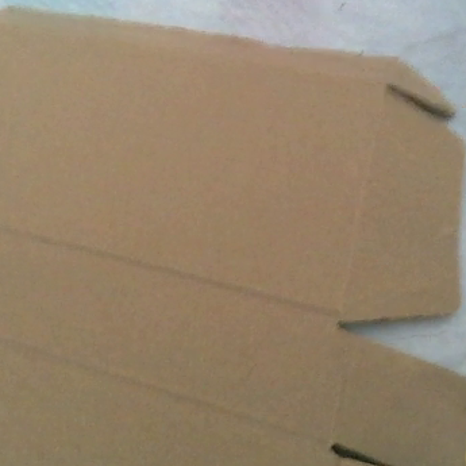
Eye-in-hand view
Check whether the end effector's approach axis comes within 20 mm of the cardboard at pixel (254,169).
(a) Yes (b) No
(b) No
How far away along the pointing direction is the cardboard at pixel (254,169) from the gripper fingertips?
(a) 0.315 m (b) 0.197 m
(b) 0.197 m
